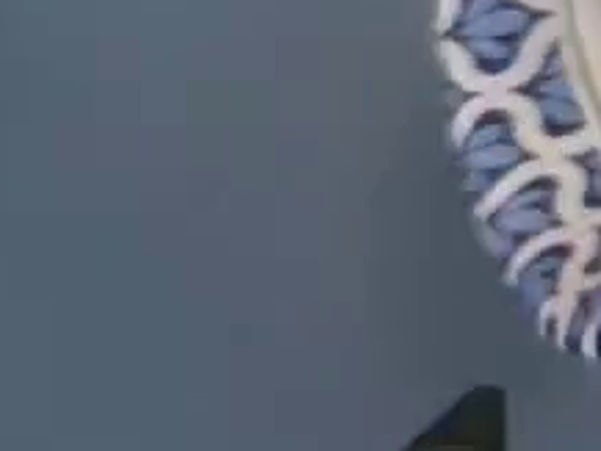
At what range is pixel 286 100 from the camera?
32.3 cm

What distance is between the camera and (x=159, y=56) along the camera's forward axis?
1.106 feet

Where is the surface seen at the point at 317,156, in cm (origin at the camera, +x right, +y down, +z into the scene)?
(0.7, -2.3, 30.9)

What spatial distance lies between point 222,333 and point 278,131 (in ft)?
0.251

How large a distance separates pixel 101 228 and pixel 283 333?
6.9 centimetres

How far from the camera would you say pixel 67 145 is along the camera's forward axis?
319mm

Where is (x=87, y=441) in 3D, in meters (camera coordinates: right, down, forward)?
(-0.057, 0.060, 0.264)

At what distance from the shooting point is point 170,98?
327mm

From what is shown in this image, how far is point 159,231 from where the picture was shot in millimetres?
298

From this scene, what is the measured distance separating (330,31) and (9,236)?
0.130m

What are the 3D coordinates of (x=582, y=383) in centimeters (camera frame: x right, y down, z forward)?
(8.5, 4.8, 25.9)

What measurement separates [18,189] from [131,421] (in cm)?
9.0

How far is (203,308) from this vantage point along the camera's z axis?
0.283 metres

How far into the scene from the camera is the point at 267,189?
0.303 metres

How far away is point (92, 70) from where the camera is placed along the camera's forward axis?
1.100ft

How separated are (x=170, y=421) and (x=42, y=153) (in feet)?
0.345

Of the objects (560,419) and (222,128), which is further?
(222,128)

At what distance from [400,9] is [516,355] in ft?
0.477

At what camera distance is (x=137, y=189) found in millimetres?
308
